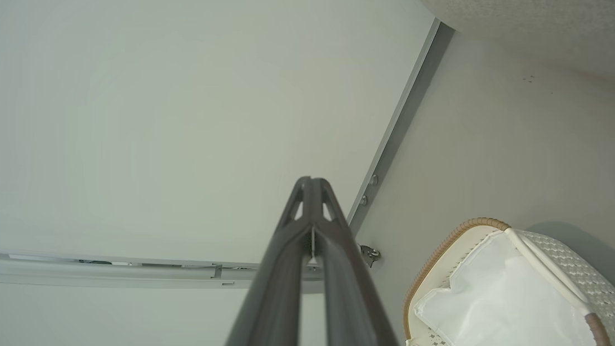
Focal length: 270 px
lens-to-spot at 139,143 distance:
698 mm
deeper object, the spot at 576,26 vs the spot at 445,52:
The spot at 445,52
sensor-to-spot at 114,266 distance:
879 mm
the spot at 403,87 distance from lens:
748 mm
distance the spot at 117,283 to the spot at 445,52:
1164 mm
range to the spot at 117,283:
811 mm
